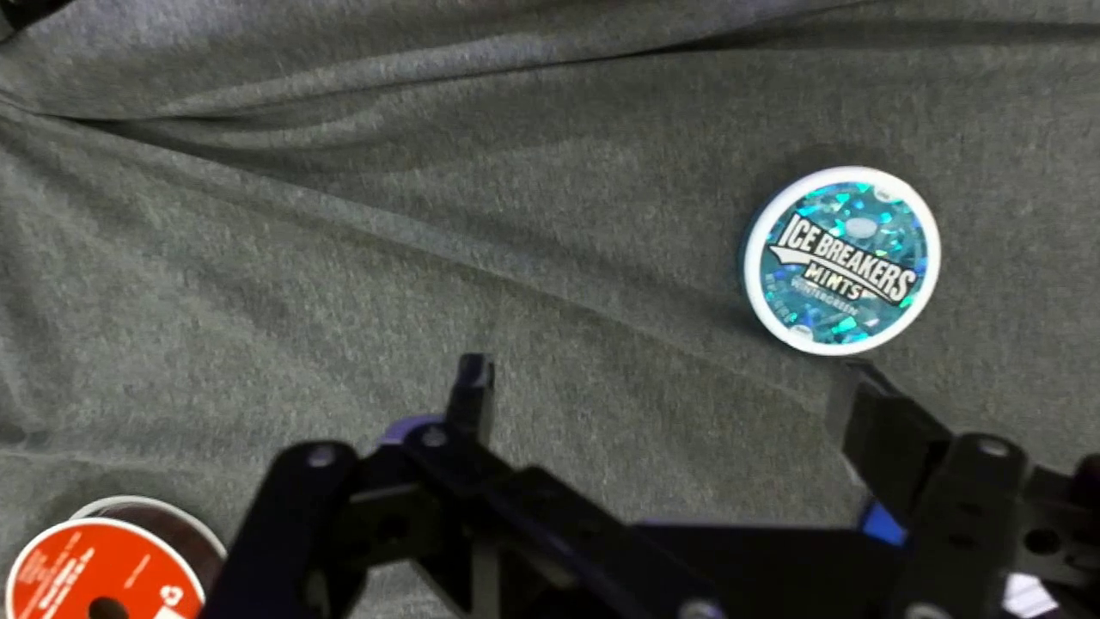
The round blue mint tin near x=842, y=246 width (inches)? 3.3 inches
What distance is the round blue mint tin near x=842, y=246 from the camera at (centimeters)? 26.9 centimeters
